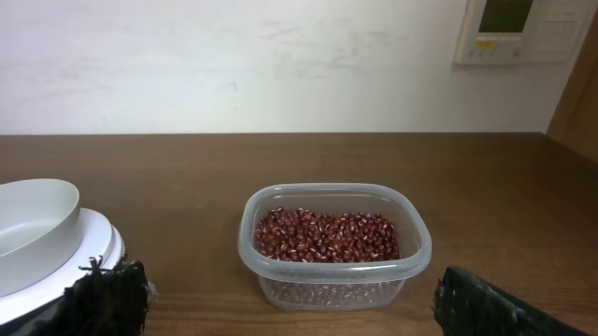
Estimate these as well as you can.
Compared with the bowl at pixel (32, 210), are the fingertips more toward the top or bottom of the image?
bottom
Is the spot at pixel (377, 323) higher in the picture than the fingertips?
no
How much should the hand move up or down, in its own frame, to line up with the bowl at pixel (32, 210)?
down: 9.4 centimeters
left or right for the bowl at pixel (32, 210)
left
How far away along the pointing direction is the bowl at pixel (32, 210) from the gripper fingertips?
18.4 centimeters
